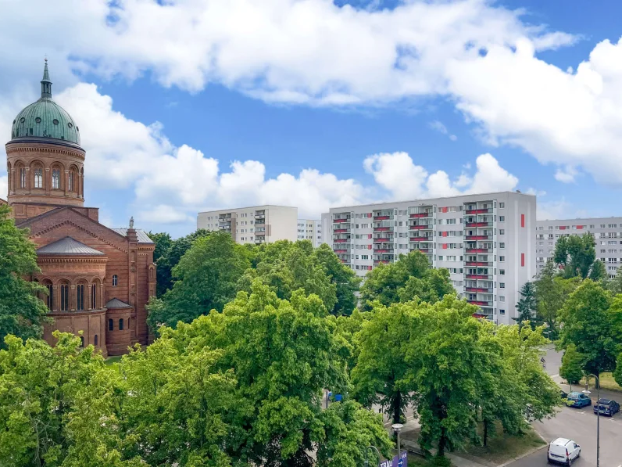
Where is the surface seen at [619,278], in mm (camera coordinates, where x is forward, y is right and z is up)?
(69554, 43442, -6401)

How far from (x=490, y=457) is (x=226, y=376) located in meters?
18.3

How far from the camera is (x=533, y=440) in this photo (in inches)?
1259

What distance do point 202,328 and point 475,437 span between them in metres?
15.6

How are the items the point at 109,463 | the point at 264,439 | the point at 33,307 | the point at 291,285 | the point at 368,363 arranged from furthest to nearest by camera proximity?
1. the point at 291,285
2. the point at 33,307
3. the point at 368,363
4. the point at 264,439
5. the point at 109,463

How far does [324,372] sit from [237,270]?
3414 centimetres

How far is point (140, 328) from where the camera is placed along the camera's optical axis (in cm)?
5732

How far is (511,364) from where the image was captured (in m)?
31.2

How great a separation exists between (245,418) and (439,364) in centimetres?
1093

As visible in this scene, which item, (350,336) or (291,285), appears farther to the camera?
(291,285)

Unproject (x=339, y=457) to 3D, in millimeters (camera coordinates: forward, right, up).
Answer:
(19744, 1132, -8832)

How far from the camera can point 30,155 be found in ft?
174

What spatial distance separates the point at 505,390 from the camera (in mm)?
28229

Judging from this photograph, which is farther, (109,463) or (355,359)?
(355,359)

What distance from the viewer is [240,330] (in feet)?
71.7

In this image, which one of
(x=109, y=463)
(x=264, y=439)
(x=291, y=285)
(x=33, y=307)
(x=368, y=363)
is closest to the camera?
(x=109, y=463)

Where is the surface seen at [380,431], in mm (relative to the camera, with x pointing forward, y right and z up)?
(22372, 3141, -8870)

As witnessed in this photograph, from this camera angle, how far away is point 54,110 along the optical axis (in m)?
55.1

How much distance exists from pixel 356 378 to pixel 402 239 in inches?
2046

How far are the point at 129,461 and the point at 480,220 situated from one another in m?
60.7

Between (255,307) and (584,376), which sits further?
(584,376)

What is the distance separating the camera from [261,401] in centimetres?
2052

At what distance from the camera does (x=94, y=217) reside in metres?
55.4
